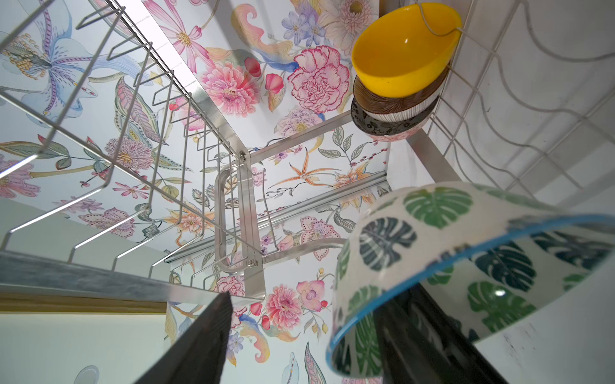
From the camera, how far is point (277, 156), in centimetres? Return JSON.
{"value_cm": 61.7}

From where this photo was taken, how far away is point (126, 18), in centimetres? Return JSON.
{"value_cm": 23.5}

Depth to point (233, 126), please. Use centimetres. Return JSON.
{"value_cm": 50.2}

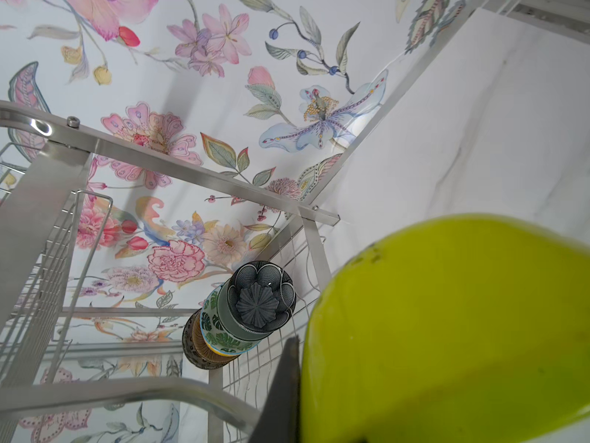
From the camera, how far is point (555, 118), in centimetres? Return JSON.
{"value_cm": 21.7}

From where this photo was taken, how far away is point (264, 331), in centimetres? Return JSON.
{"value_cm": 39.0}

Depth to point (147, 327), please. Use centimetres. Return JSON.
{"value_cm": 80.3}

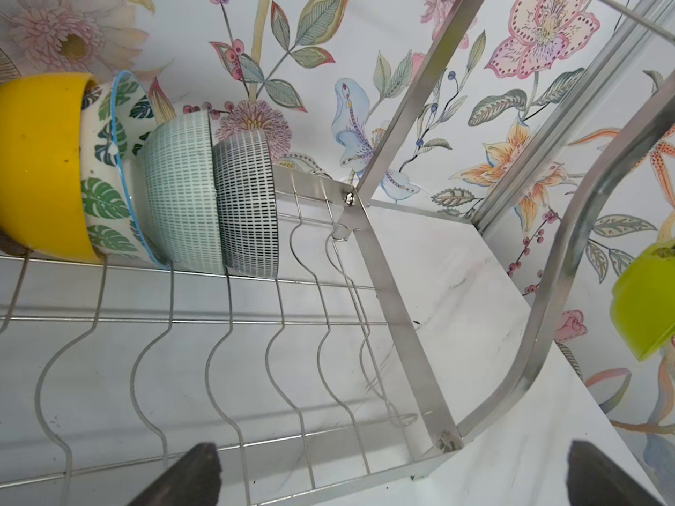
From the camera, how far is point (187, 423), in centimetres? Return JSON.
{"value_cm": 25.3}

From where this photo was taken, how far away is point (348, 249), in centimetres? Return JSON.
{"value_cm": 44.1}

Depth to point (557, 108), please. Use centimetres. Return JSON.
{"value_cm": 57.5}

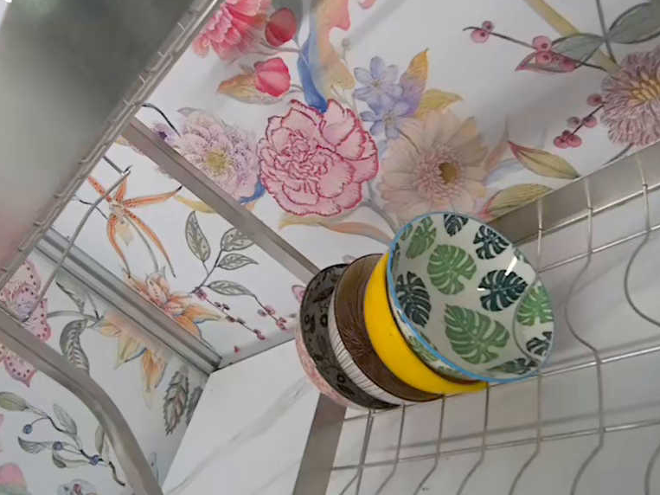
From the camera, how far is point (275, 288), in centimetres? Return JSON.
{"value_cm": 78.9}

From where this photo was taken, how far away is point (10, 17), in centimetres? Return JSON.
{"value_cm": 11.8}

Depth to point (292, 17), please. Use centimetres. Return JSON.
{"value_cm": 50.0}

